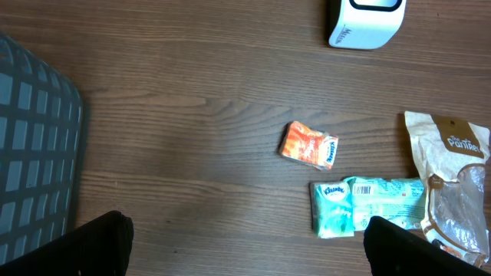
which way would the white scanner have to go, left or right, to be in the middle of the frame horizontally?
left

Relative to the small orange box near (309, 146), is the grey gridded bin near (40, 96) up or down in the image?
up

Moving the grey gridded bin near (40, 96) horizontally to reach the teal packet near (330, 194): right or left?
right

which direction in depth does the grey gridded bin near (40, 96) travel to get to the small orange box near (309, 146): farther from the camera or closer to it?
farther

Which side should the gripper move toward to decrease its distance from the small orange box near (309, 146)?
right

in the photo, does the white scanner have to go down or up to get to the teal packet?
down

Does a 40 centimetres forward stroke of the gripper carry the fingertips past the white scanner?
yes

